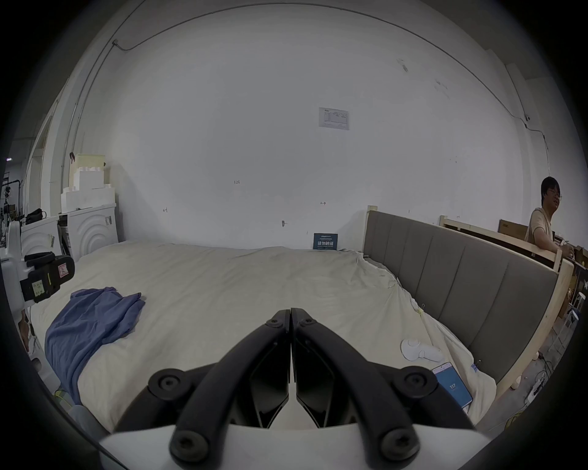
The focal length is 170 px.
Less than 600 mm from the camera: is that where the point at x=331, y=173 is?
no
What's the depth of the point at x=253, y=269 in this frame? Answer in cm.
about 82.1 cm
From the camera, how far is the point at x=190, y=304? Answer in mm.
about 496 mm
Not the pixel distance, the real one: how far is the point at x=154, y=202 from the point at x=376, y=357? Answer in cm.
about 166.7 cm
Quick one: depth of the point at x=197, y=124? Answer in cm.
about 100.1 cm
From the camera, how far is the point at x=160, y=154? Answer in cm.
about 103.1 cm
